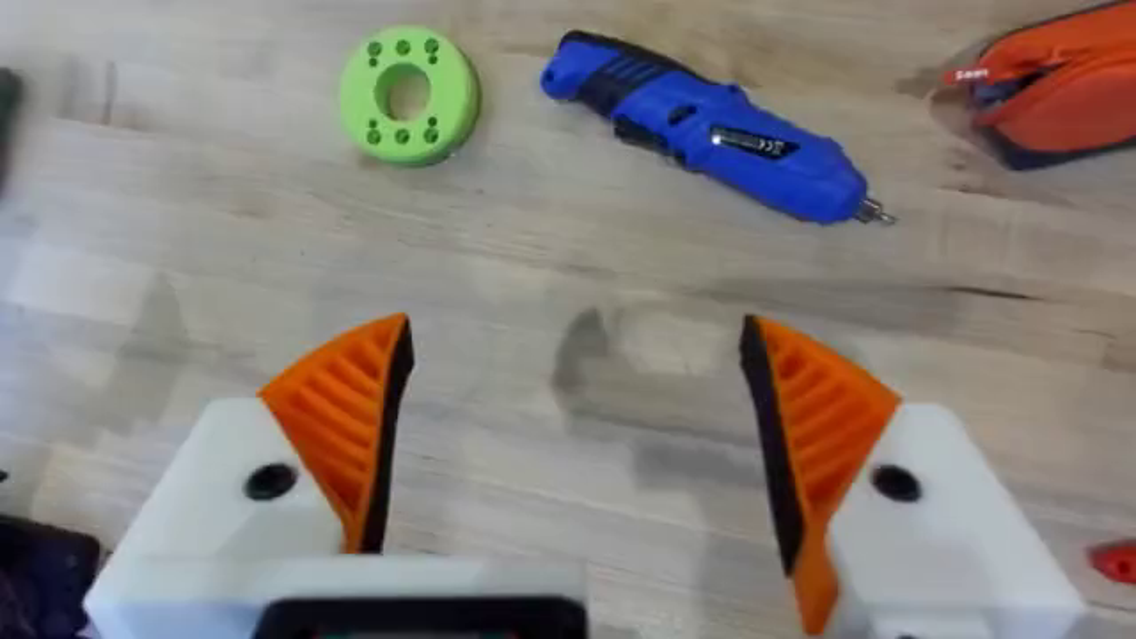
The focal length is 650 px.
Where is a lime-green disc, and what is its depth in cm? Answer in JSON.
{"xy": [416, 141], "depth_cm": 41.4}
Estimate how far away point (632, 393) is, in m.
0.419
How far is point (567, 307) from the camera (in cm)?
42.4
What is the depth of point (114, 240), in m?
0.461
